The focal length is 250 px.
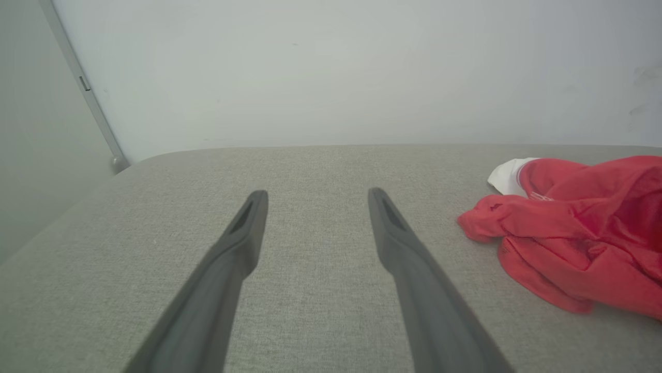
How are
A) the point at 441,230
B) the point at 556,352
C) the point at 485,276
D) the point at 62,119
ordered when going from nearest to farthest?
the point at 556,352 < the point at 485,276 < the point at 441,230 < the point at 62,119

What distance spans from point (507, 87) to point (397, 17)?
316 millimetres

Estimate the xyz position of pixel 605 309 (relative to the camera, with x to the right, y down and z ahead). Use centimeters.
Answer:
(22.0, 10.5, 18.7)

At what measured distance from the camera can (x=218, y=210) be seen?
1.005 ft

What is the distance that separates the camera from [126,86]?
25.32 inches

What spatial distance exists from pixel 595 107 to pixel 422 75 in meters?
0.462

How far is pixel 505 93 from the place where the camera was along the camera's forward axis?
606 mm

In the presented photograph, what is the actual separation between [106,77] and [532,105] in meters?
1.096

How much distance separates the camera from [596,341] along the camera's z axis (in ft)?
0.563

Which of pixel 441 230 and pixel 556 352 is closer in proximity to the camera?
pixel 556 352

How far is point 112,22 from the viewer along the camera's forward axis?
56.2cm

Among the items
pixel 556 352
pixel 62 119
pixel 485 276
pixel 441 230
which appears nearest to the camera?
pixel 556 352

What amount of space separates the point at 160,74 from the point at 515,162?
0.769 m

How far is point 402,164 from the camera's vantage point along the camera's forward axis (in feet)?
1.284

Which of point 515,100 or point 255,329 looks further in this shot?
point 515,100

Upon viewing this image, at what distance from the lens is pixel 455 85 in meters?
0.604

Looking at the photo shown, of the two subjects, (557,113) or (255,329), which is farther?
(557,113)

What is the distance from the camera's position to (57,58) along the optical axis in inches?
21.74

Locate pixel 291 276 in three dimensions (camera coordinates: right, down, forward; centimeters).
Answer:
(-3.5, 8.8, 22.5)

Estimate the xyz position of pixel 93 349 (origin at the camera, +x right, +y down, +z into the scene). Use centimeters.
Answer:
(-18.0, 13.0, 17.8)

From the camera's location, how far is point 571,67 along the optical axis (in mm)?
565

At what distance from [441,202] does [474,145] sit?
216 millimetres

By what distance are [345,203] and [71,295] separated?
28.3 cm
